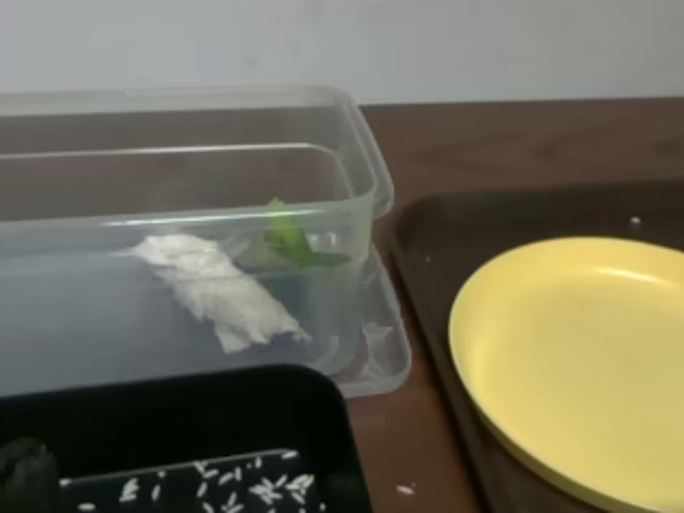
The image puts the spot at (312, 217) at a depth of 10.9 inches.
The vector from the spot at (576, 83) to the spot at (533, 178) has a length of 6.7 inches.
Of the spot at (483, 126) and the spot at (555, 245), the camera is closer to the spot at (555, 245).
